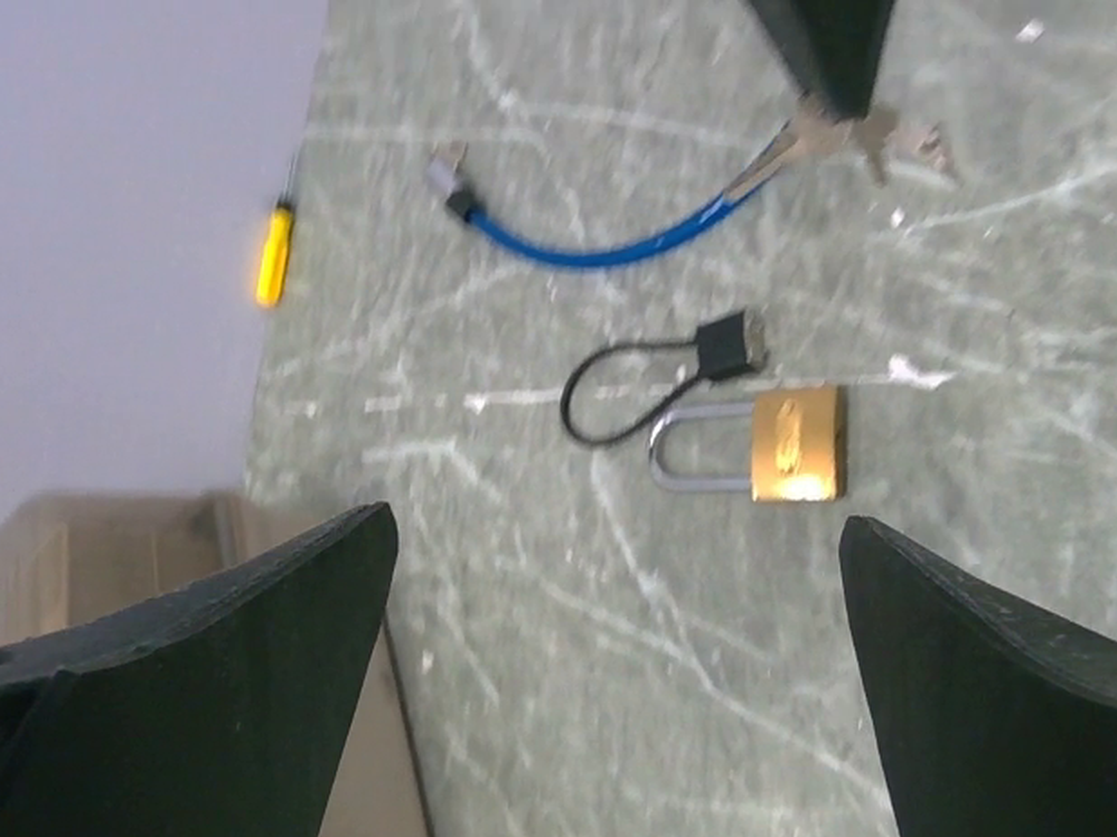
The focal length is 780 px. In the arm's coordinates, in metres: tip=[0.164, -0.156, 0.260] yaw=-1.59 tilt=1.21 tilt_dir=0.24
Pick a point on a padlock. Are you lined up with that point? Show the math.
Padlock: pixel (796, 414)
Where the gripper would land if lowered straight down: (944, 593)
Offset right in the picture ~ -0.062 m
Offset up in the picture ~ 0.088 m
Picture right, in the arm's axes = (cos(yaw), sin(yaw)) = (cos(-1.59), sin(-1.59)) = (-0.019, -1.000)
Picture up, in the arm's axes = (-sin(yaw), cos(yaw)) = (1.000, -0.019)
Move = offset right * picture right + offset up * picture up = -0.062 * (-0.019, -1.000) + 0.088 * (1.000, -0.019) = (0.089, 0.060) m
Goal = tip + move = (0.164, -0.156) + (0.089, 0.060) = (0.253, -0.096) m
Length of the move = sqrt(0.089**2 + 0.060**2) = 0.107 m
Lined up (within 0.02 m)? 0.107 >= 0.02, so no
